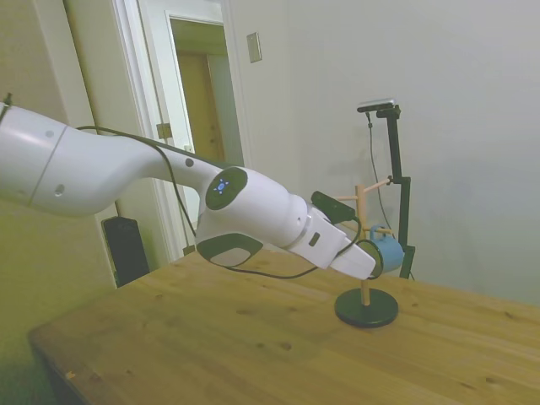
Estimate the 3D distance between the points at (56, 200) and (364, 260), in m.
0.412
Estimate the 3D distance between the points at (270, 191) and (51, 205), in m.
0.263
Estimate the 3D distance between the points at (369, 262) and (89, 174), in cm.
39.9
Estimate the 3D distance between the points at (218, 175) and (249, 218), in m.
0.079
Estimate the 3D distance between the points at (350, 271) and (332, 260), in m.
0.032
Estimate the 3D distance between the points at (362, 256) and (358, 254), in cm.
0.9
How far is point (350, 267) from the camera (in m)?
0.484
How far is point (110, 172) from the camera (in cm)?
40.0
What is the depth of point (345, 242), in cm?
48.1
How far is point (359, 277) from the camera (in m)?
0.496
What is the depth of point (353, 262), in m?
0.484
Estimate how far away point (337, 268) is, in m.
0.480
